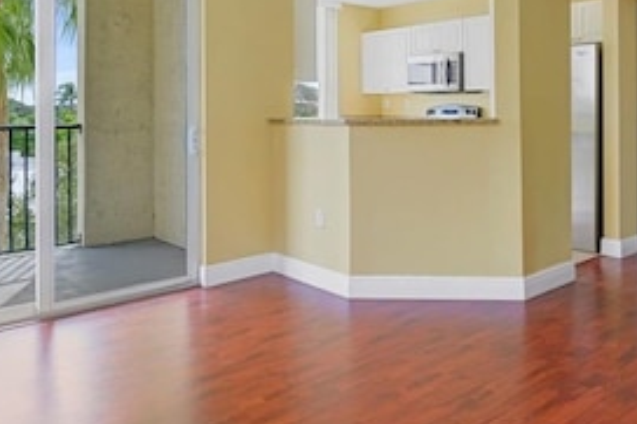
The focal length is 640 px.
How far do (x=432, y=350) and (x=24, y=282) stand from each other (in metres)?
2.57

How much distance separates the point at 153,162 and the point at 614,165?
3725mm

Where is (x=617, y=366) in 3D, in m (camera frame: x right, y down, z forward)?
(1.46, 0.74, 3.16)

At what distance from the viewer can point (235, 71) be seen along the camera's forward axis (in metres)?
4.74

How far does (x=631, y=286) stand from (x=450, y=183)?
1.52 meters

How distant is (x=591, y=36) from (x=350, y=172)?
2.79 meters

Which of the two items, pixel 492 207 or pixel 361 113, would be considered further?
pixel 361 113

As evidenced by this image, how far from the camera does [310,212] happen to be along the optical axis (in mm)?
4732

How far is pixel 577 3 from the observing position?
5.54 m

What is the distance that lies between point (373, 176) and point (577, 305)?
154 cm

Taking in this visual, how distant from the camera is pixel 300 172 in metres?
4.80

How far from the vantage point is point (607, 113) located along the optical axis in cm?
526

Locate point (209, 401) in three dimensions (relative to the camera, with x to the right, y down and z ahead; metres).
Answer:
(-0.45, 0.78, 2.98)

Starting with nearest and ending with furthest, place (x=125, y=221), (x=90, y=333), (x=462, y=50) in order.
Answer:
1. (x=90, y=333)
2. (x=125, y=221)
3. (x=462, y=50)

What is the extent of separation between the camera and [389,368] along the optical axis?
3244mm

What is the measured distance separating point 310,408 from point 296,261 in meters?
2.08

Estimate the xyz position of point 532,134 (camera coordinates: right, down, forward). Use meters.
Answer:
(1.42, -0.52, 4.11)

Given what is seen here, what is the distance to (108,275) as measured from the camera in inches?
182

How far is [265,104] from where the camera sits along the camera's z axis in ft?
16.3

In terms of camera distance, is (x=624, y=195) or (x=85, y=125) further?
(x=624, y=195)

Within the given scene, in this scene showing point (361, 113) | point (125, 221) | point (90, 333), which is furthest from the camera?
point (361, 113)

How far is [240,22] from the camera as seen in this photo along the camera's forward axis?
4.71 metres

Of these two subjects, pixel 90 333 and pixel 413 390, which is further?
pixel 90 333
